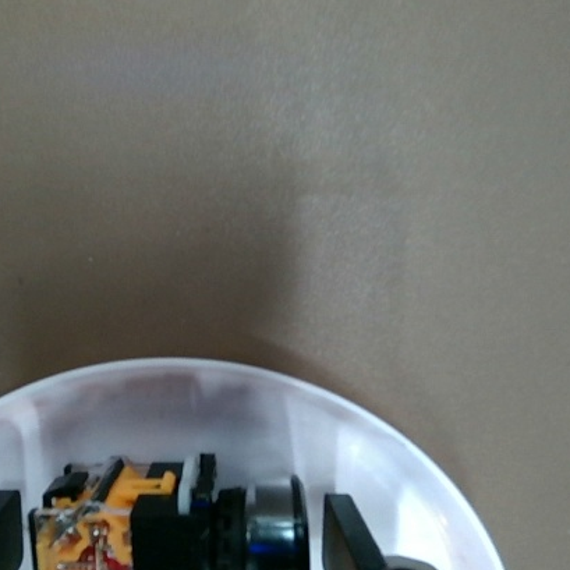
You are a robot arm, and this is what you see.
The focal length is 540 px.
you're the gripper. is the orange switch at [162, 545] less than 0.08 m from your fingertips? Reply YES or NO. Answer: YES
